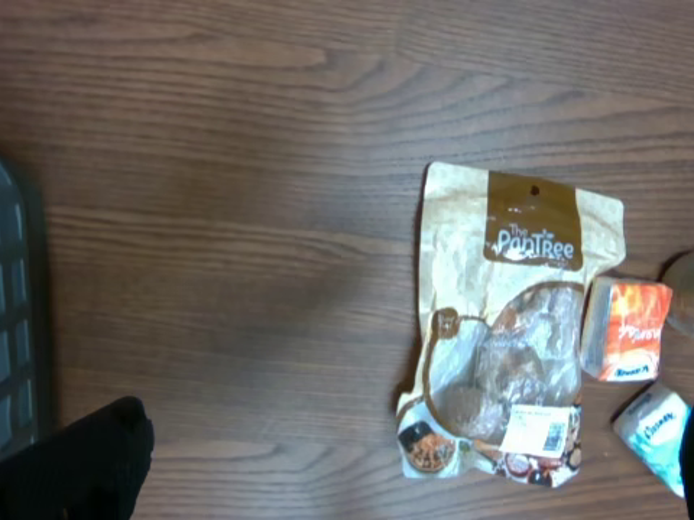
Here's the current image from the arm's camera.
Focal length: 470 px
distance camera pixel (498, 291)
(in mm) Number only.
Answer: 319
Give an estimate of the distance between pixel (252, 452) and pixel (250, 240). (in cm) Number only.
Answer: 15.9
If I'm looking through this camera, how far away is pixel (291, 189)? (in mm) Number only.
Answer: 330
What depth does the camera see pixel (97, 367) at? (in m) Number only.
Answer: 0.344
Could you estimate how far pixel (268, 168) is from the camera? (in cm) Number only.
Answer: 32.8
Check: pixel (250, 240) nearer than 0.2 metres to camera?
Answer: no
